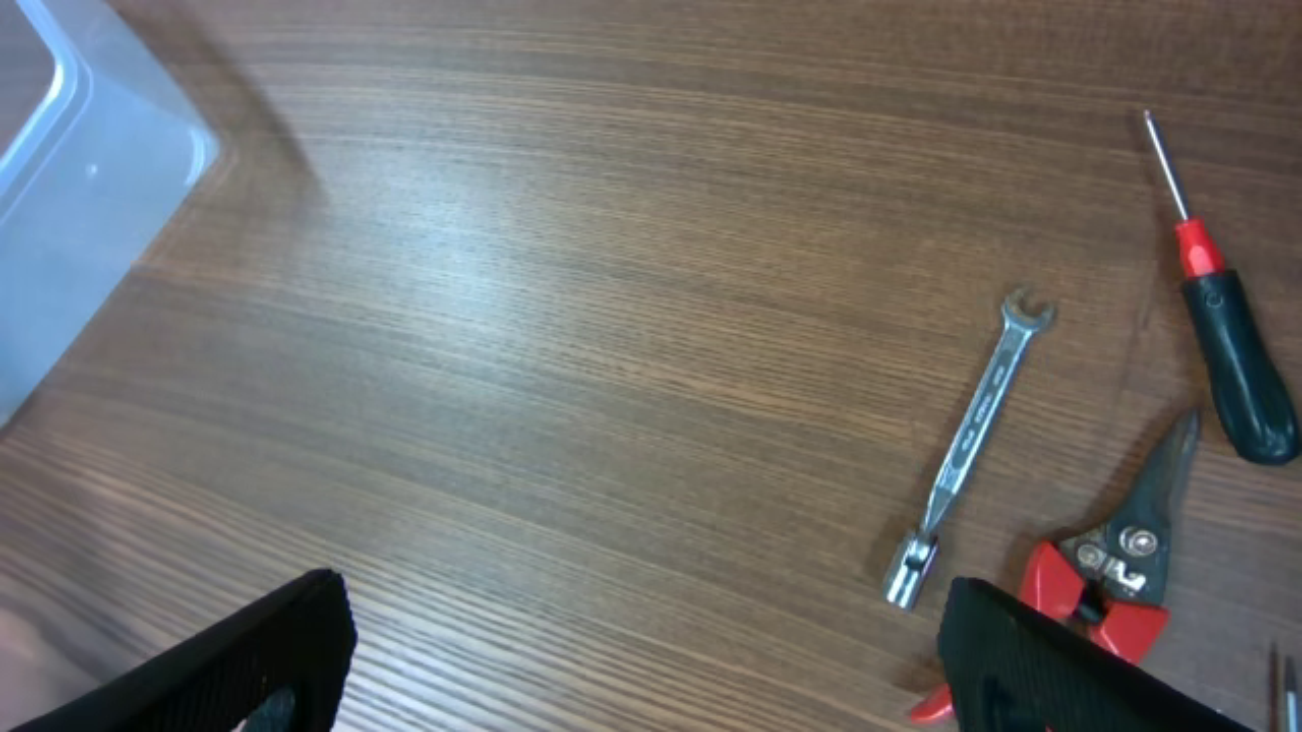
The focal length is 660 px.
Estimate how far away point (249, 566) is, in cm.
38.8
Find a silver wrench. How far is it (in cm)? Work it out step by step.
Pixel: (910, 566)
Opposite edges: (887, 598), (1027, 313)
Size in pixels = √((1027 - 887)² + (598 - 313)²) = 318 px
Actual size ≈ 13.8 cm
Distance = focal length × actual size / size in pixels = 660 × 13.8 / 318 = 28.6 cm
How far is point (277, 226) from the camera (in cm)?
39.9
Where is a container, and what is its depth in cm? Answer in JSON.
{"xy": [106, 135], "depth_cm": 35.3}
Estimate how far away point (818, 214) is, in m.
0.314
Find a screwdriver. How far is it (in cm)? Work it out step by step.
Pixel: (1250, 395)
Opposite edges: (1143, 111), (1275, 464)
Size in pixels = √((1275 - 1143)² + (464 - 111)²) = 377 px
Actual size ≈ 15.1 cm
Distance = focal length × actual size / size in pixels = 660 × 15.1 / 377 = 26.4 cm
